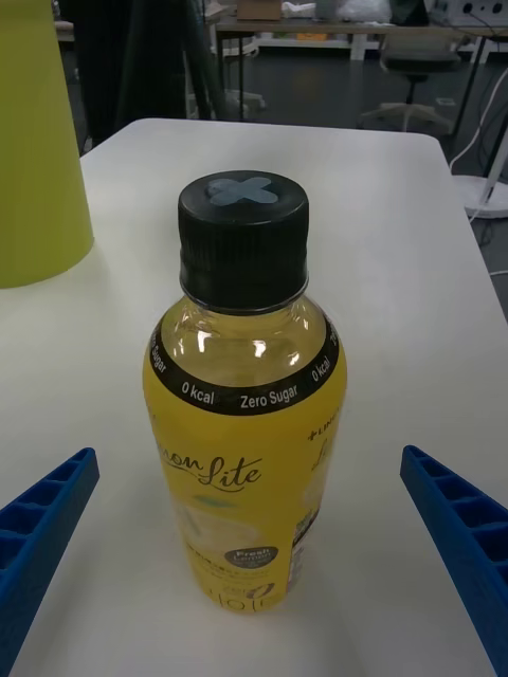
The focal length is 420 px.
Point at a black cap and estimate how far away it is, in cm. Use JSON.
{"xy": [235, 243], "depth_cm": 8.5}
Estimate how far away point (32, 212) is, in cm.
38.4
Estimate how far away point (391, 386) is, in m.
0.320
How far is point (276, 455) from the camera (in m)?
0.111
